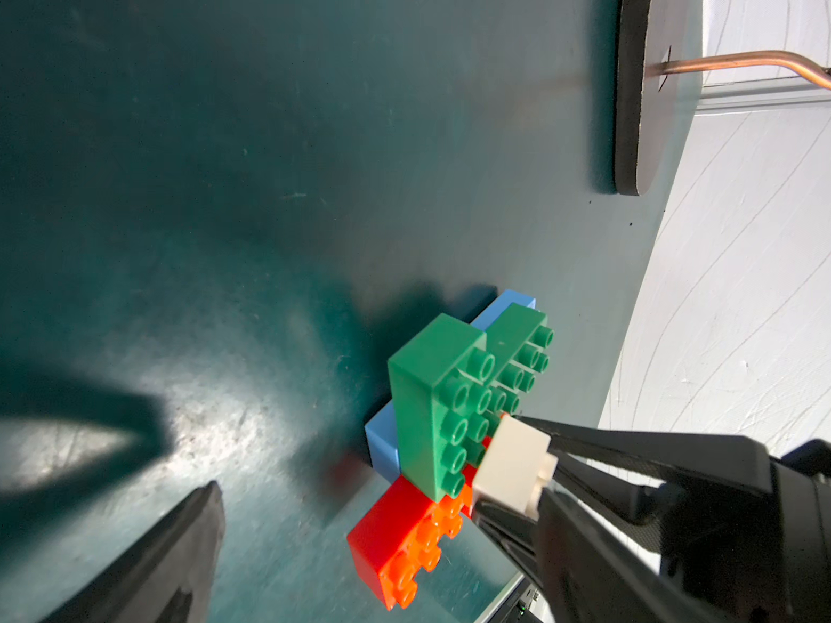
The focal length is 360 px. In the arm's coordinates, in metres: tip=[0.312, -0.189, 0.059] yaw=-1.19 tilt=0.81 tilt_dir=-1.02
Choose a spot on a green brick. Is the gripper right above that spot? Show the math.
Green brick: at (458, 363)
Going straight down, the gripper lands at: (285, 430)
Error right in the image ≈ 0.037 m
Error up in the image ≈ 0.027 m
Image right, in the arm's axes = (cos(yaw), sin(yaw)) = (cos(-1.19), sin(-1.19)) = (0.372, -0.928)
Image up, in the arm's axes = (-sin(yaw), cos(yaw)) = (0.928, 0.372)
Move = error right × image right + error up × image up = 0.037 × (0.372, -0.928) + 0.027 × (0.928, 0.372) = (0.039, -0.024) m
Target = tip + move = (0.312, -0.189) + (0.039, -0.024) = (0.351, -0.213) m
Length of the move = √(0.039² + (-0.024)²) = 0.046 m
Lined up (within 0.02 m)? 0.046 ≥ 0.02, so no
